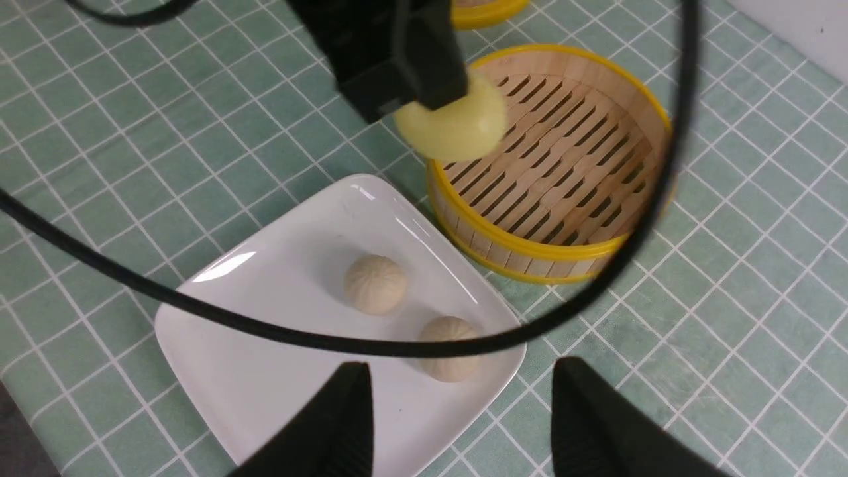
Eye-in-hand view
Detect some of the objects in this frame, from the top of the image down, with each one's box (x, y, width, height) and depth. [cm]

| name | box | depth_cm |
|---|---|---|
| bamboo steamer basket | [427, 44, 243, 240] | 57.3 |
| white plastic tray | [155, 175, 370, 302] | 53.3 |
| beige round bun | [344, 255, 64, 60] | 49.3 |
| beige round bun | [419, 316, 61, 67] | 47.9 |

